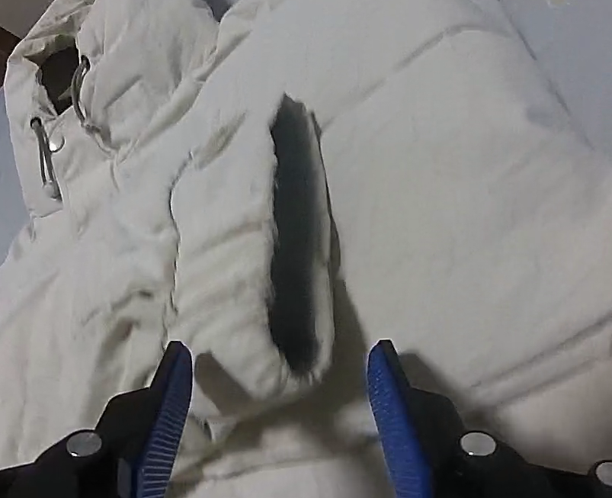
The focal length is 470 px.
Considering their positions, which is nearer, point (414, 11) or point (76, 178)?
point (414, 11)

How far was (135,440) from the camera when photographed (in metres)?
0.08

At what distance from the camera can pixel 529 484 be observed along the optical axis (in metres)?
0.07

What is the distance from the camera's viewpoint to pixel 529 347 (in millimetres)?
120

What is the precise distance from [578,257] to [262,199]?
3.80 inches

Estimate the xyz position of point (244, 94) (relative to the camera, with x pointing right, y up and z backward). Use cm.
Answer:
(-3.0, 7.7, -22.4)

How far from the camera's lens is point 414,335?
137 millimetres

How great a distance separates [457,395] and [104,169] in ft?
1.02

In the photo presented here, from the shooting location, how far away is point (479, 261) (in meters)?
0.13

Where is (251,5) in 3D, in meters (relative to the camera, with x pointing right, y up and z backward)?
(-0.034, 0.160, -0.277)

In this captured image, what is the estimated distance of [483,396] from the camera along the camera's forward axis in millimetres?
130

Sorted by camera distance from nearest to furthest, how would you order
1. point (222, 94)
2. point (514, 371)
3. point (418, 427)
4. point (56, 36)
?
point (418, 427) → point (514, 371) → point (222, 94) → point (56, 36)

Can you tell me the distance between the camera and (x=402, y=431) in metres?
0.09

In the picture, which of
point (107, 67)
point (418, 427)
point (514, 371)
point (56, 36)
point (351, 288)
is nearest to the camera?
point (418, 427)

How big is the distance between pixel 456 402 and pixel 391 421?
4.8cm

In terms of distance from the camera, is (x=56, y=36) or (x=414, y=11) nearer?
(x=414, y=11)

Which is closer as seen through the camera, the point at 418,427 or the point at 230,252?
the point at 418,427

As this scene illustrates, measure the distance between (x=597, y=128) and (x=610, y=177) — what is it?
0.07 meters

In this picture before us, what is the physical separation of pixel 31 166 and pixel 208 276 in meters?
0.33

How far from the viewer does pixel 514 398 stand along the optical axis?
0.418 ft

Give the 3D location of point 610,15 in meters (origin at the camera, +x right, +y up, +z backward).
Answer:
(0.151, 0.113, -0.173)

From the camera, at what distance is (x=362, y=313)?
0.15 meters

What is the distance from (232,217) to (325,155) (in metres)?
0.05
